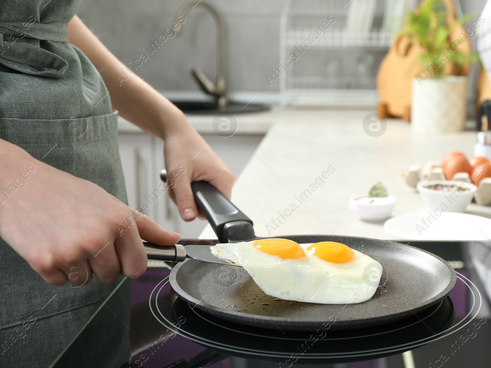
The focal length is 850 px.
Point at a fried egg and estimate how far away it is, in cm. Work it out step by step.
Location: (306, 269)
Opposite edges: (212, 253), (379, 281)
Size in pixels = sqrt((379 - 212)^2 + (281 - 253)^2) = 169 px
Real size ≈ 15.1 cm
Depth = focal length * real size / size in pixels = 850 * 15.1 / 169 = 75.9 cm
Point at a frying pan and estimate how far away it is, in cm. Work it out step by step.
Location: (273, 313)
Opposite edges: (174, 268), (448, 292)
Size in pixels = sqrt((448 - 174)^2 + (292 - 268)^2) = 275 px
Real size ≈ 25.1 cm
Depth = focal length * real size / size in pixels = 850 * 25.1 / 275 = 77.6 cm
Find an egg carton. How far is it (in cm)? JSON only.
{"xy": [485, 189], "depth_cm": 120.0}
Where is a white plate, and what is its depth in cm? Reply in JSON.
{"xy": [445, 227], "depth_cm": 109.8}
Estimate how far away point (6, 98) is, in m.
0.835
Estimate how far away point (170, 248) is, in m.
0.780
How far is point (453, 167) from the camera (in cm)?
128.9
